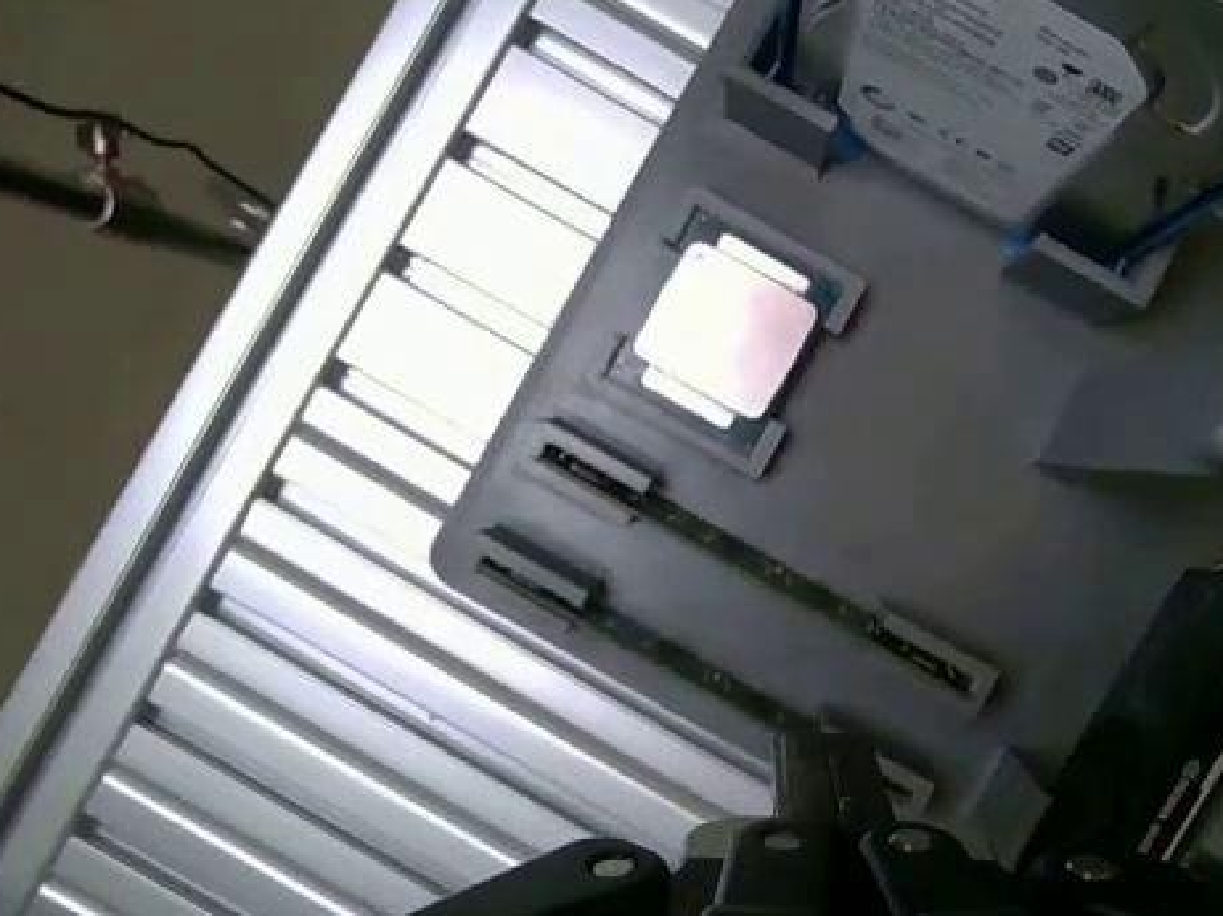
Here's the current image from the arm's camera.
After a pan to centre the hard drive that stops halfway, on which side of centre does the hard drive remain, right or left?
Options: left | right
=> right
Which of the square processor or the hard drive sits with a smaller gap to the image's lower border?
Options: the square processor | the hard drive
=> the square processor
Imagine showing someone this image flipped left-to-right; which object would they see farther left, the hard drive or the square processor?
Options: the square processor | the hard drive
=> the hard drive
In a nearest-first ordering of the hard drive and the square processor by distance from the camera, would placing the square processor second be wrong or correct?
Options: wrong | correct
=> correct
